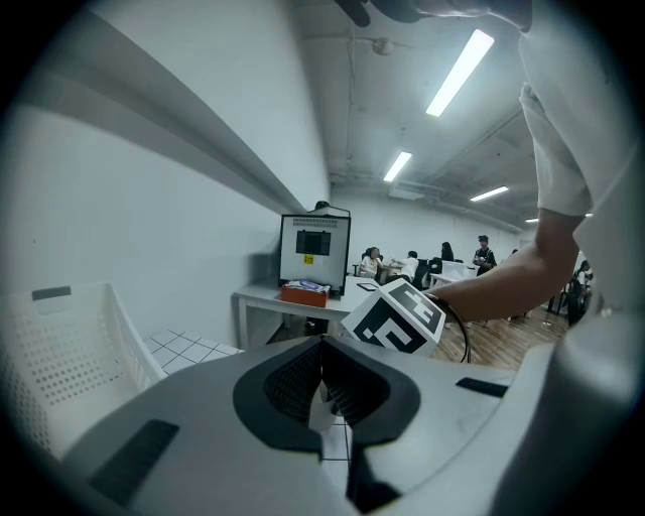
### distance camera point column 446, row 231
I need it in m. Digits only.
4.235

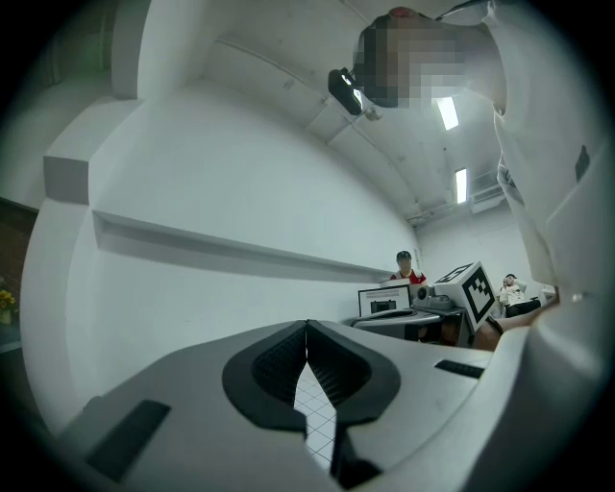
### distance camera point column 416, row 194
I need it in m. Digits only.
2.822

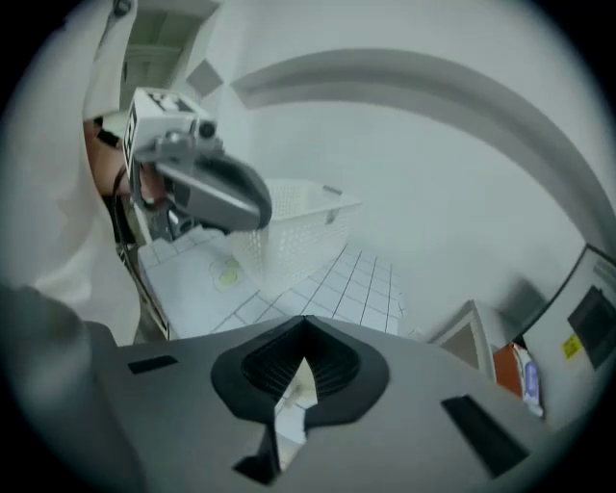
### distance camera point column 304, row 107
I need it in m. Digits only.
0.575

